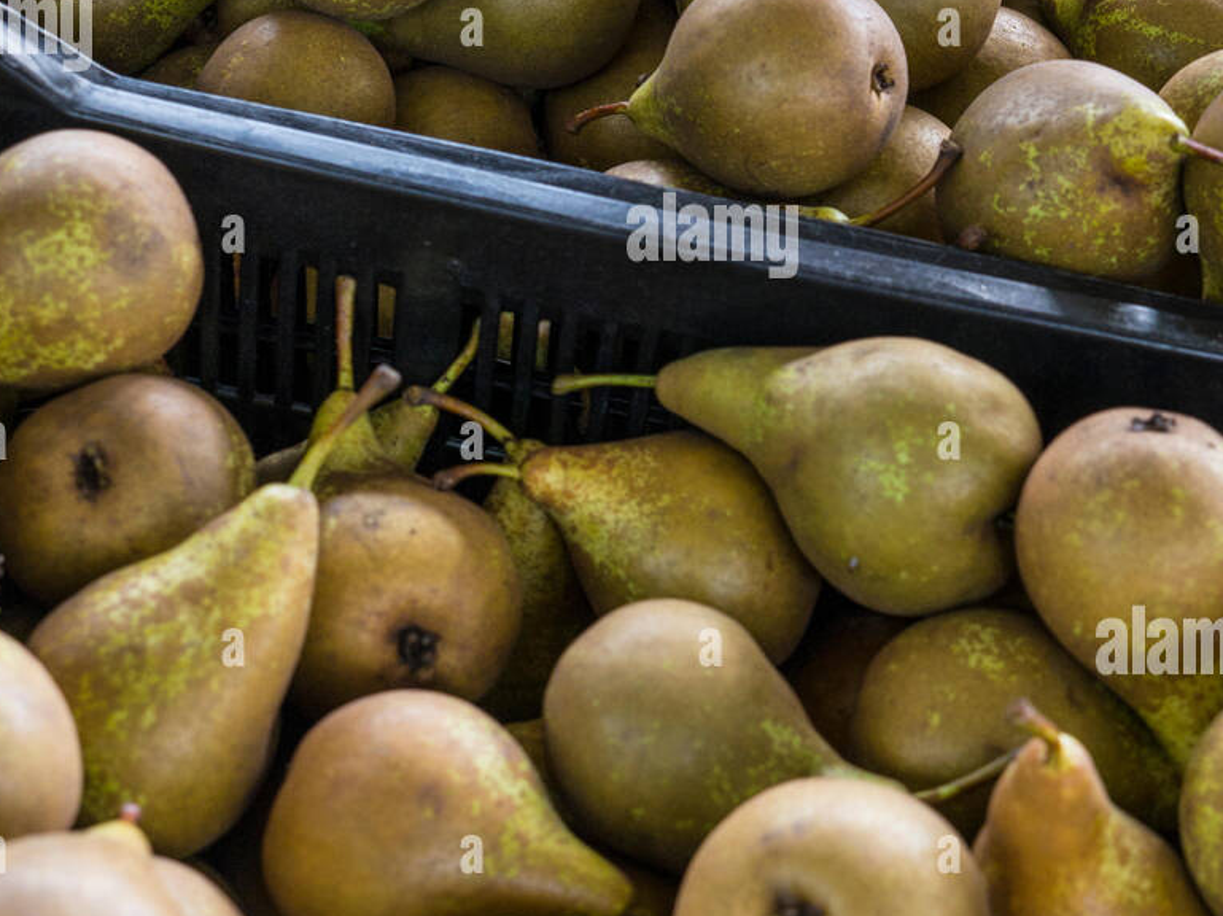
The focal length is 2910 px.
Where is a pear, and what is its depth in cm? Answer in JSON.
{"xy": [188, 662], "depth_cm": 61.7}
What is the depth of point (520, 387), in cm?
72.9
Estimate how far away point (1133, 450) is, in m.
0.636
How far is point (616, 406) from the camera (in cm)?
73.7
